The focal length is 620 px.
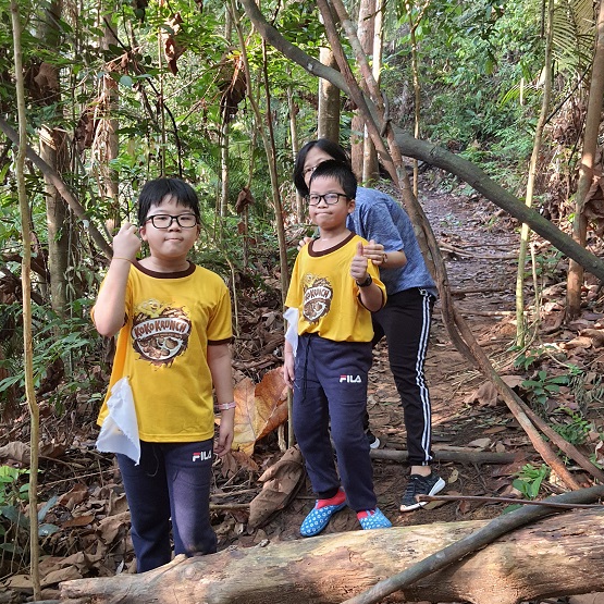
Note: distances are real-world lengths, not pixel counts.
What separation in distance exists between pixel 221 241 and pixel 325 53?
189 cm

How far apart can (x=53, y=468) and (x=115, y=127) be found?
275 centimetres

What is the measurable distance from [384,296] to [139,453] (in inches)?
48.0

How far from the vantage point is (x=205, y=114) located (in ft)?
17.3

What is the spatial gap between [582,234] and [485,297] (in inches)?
82.1

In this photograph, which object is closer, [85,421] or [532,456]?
[532,456]

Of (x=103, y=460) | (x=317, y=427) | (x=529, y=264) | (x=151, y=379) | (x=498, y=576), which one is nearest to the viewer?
(x=498, y=576)

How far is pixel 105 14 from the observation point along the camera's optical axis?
399 centimetres

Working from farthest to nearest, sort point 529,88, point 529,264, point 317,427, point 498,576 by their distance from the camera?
point 529,88 → point 529,264 → point 317,427 → point 498,576

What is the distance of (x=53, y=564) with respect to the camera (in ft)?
9.37

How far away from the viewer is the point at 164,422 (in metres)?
2.32

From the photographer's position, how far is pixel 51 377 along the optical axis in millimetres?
4043

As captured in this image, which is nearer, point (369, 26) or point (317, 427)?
point (317, 427)

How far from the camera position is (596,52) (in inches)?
192

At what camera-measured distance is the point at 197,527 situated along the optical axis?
2388 millimetres

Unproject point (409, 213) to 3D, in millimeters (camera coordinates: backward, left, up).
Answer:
(-2231, -382, 311)

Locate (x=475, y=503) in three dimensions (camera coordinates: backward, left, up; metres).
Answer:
(-3.12, -0.87, -1.02)

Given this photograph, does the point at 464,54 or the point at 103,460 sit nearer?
the point at 103,460

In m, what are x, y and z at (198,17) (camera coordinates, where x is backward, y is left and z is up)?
(-4.78, 0.78, 2.13)

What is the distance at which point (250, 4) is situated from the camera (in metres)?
2.97

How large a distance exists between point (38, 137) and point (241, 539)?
267cm

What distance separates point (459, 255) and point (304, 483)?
657cm

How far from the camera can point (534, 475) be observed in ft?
9.74
